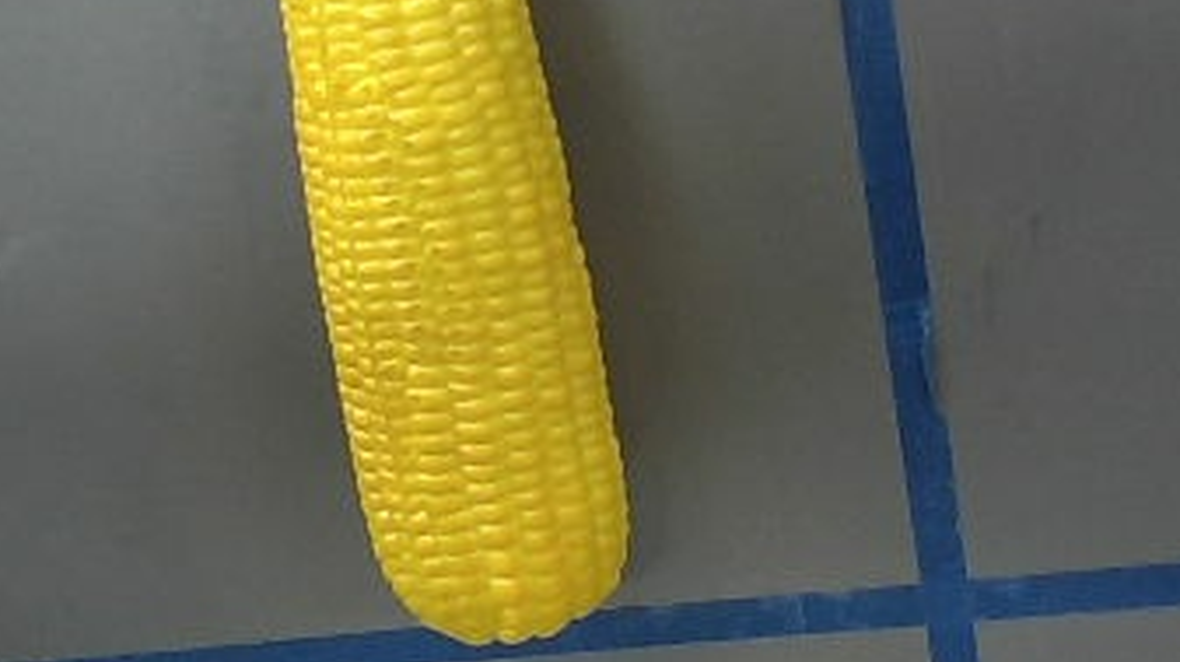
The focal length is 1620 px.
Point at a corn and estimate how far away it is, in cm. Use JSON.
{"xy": [453, 271], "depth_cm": 28.5}
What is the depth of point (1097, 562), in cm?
33.1
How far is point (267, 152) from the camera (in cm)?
33.1
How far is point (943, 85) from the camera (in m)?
0.305
